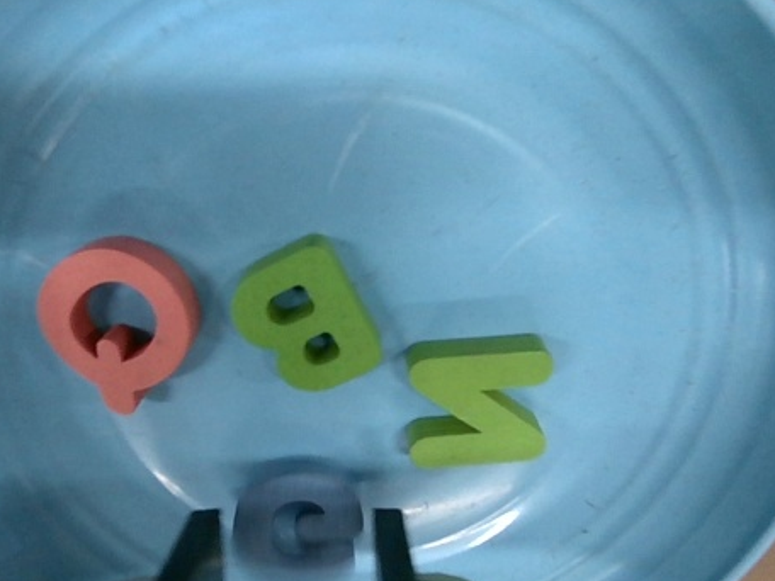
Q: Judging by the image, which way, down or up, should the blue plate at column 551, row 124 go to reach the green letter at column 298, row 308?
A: Down.
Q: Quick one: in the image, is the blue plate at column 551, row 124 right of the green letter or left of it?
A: Right.
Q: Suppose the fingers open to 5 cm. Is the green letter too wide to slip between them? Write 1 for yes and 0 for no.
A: 0
